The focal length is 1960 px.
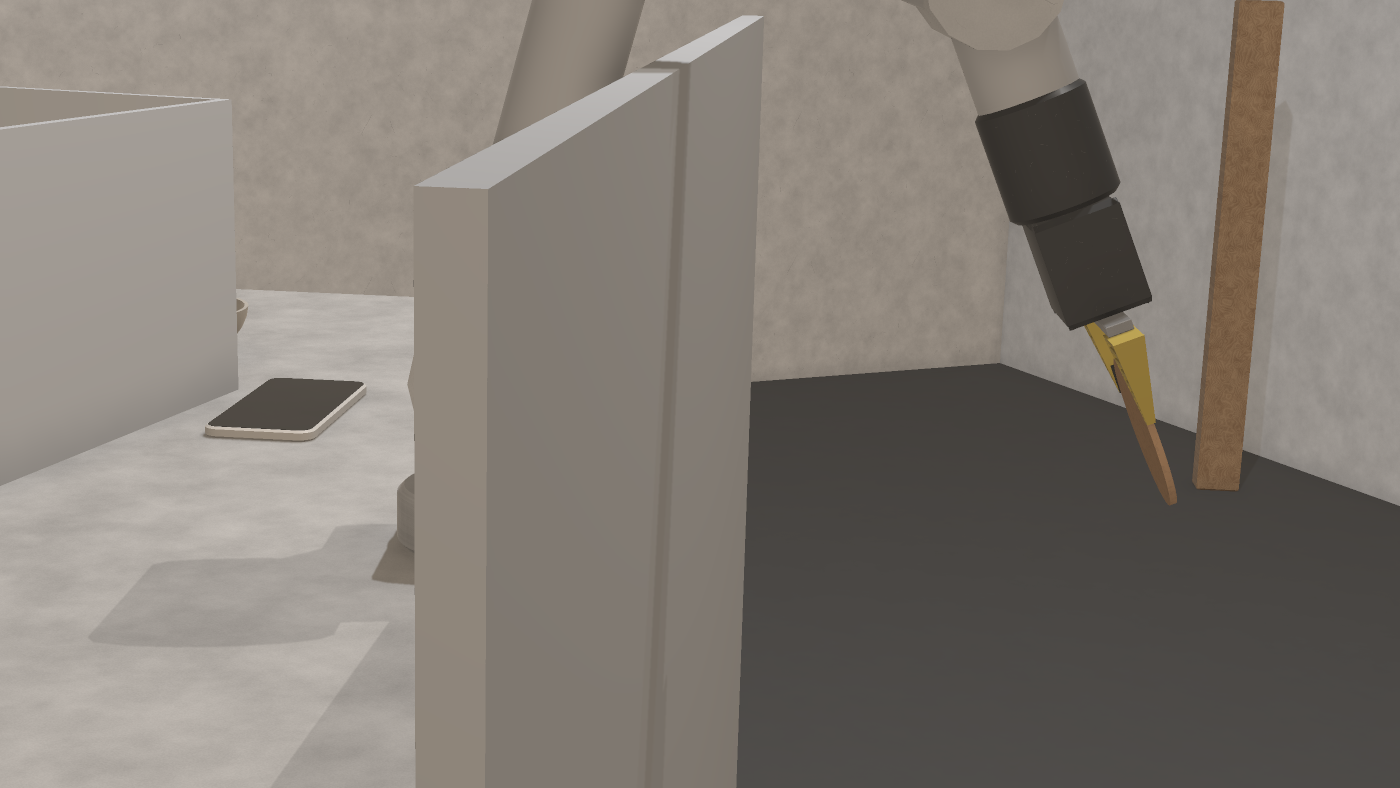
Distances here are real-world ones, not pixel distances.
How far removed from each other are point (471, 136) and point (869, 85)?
1.117 metres

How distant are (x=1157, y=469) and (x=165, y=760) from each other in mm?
574

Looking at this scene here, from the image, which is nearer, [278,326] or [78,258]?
[78,258]

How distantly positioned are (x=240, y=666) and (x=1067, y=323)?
476 mm

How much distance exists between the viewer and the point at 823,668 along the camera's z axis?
3186mm

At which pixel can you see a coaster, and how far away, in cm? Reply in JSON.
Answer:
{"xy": [1148, 444], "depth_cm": 111.2}

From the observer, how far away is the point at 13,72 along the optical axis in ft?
14.081

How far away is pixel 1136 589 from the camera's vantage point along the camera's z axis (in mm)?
3631

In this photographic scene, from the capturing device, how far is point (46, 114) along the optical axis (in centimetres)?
148.8

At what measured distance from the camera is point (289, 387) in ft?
4.838

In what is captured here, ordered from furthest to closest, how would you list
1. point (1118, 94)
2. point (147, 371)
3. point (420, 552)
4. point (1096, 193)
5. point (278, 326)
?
point (1118, 94) → point (278, 326) → point (147, 371) → point (1096, 193) → point (420, 552)

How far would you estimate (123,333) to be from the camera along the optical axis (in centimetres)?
134.1

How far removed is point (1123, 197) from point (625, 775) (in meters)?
4.309

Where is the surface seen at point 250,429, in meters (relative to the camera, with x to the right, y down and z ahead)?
(-0.310, 0.024, 1.351)

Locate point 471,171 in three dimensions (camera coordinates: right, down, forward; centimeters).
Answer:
(-6.4, -6.3, 55.4)

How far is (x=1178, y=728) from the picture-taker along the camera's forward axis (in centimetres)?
298.2

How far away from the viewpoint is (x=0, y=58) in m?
4.274

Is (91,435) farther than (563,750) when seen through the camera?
Yes
